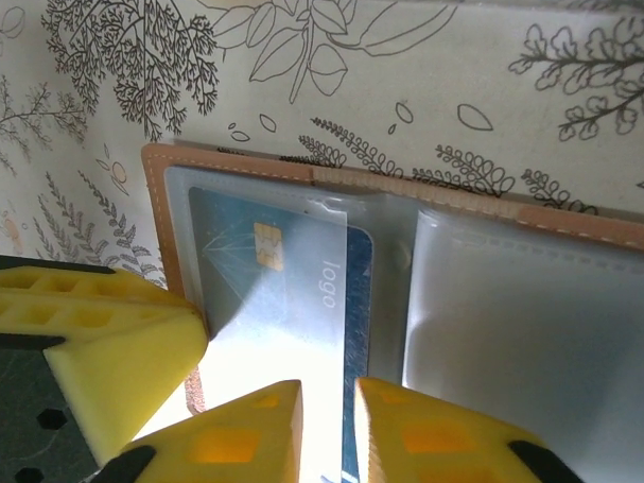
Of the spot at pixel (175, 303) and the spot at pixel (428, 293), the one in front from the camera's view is the spot at pixel (428, 293).
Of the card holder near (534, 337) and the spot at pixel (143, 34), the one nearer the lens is the card holder near (534, 337).
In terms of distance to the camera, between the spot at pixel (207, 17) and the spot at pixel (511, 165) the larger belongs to the spot at pixel (207, 17).
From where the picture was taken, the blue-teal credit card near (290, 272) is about 95 millimetres away.
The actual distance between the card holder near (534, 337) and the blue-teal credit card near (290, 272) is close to 51 millimetres.
